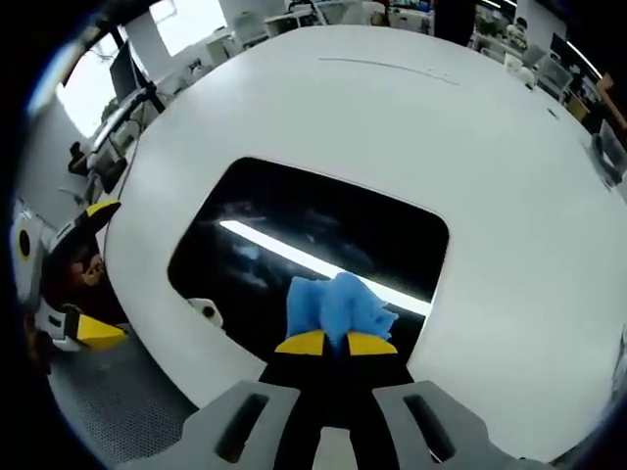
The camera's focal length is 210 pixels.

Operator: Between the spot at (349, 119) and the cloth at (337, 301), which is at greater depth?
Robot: the spot at (349, 119)
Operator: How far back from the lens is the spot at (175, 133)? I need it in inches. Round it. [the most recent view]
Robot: 11 in
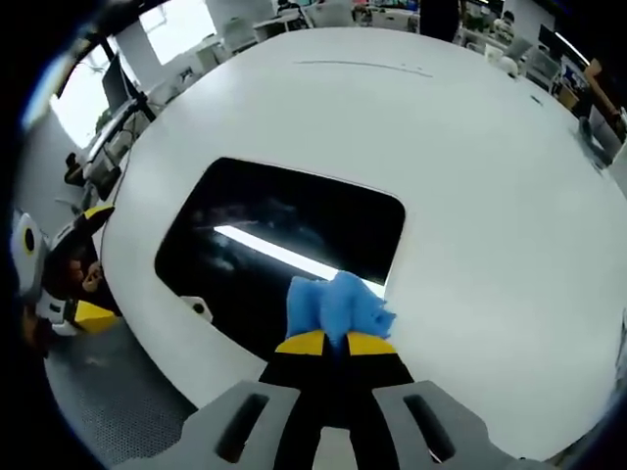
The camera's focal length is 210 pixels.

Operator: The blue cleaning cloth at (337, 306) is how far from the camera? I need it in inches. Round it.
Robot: 4 in
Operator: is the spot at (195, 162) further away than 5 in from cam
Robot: yes
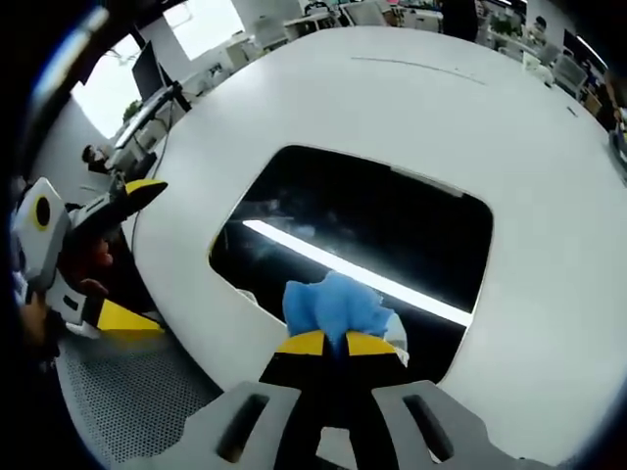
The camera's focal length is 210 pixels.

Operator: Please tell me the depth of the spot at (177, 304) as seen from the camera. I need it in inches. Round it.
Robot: 7 in
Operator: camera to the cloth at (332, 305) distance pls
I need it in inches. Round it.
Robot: 4 in
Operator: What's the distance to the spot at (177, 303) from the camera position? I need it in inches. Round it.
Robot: 7 in
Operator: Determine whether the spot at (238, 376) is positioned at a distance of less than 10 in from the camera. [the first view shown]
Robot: yes
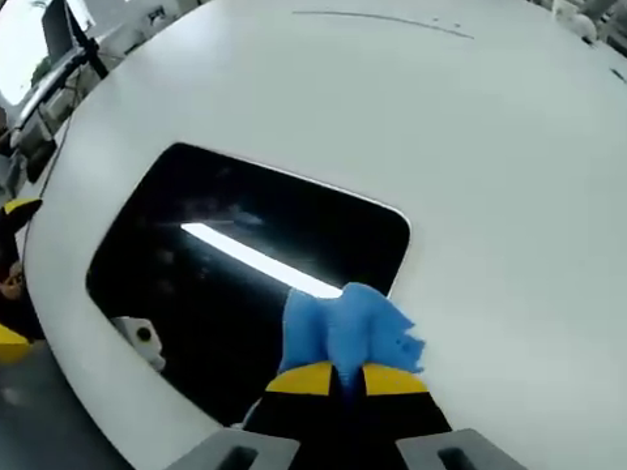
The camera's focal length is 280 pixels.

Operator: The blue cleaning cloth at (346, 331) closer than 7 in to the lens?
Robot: yes
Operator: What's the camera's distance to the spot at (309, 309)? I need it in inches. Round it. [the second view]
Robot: 5 in
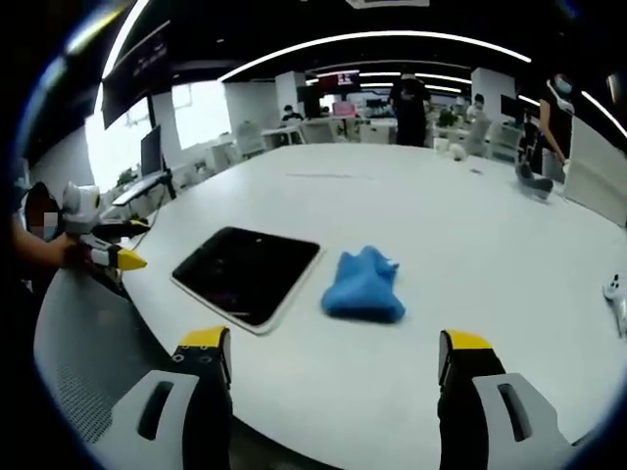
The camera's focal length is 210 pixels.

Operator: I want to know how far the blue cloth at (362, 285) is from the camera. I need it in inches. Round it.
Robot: 8 in
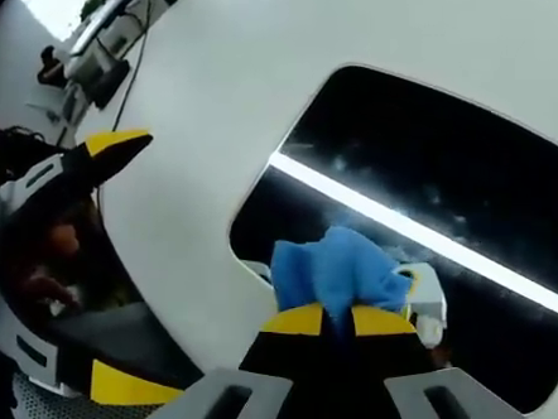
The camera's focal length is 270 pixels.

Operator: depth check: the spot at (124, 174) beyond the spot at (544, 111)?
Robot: yes
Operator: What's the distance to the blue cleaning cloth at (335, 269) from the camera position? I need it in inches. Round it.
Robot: 4 in
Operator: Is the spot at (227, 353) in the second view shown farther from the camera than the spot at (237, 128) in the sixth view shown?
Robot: no
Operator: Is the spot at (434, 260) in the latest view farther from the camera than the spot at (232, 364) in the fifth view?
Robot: no
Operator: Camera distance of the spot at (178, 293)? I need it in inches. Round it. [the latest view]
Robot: 8 in
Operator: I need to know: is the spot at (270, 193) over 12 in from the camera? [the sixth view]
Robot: no
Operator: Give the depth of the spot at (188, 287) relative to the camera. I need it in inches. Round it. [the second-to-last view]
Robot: 10 in
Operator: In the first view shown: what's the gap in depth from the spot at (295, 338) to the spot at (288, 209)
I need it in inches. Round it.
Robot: 3 in
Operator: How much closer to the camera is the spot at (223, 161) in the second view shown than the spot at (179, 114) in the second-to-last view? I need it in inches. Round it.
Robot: 125 in
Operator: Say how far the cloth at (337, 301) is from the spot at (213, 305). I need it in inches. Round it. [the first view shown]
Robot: 4 in
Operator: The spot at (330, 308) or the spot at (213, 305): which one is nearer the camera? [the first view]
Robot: the spot at (330, 308)
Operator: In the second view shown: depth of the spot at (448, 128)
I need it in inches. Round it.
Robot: 8 in
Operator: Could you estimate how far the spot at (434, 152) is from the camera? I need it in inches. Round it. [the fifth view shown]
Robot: 34 in
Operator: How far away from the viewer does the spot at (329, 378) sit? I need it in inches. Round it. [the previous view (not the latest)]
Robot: 6 in
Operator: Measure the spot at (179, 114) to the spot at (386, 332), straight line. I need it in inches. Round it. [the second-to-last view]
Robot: 228 in
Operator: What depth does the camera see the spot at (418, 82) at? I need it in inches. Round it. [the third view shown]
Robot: 10 in
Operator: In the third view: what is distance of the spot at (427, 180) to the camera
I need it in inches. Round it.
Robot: 6 in
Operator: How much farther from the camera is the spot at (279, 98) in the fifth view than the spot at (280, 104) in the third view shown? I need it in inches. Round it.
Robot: 203 in
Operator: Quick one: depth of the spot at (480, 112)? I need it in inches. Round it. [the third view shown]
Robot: 8 in
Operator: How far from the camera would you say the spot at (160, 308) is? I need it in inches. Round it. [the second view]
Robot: 6 in
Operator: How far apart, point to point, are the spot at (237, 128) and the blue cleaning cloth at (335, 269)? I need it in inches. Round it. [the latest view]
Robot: 6 in
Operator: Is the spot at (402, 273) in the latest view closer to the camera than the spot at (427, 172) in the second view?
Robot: yes
